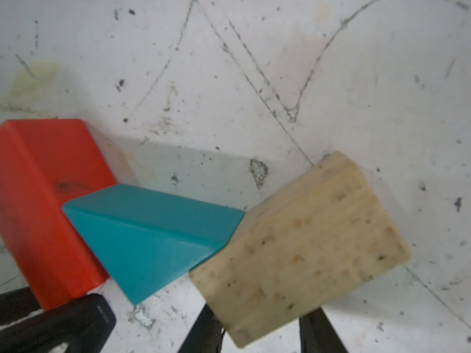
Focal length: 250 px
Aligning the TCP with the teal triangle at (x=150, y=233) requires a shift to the left.
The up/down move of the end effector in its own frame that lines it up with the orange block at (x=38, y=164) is 5.0 centimetres up.
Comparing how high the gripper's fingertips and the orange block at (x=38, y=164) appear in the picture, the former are lower.
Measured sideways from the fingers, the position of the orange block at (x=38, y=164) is 7.4 centimetres to the left.
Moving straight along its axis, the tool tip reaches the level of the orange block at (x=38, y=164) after 1.2 centimetres.
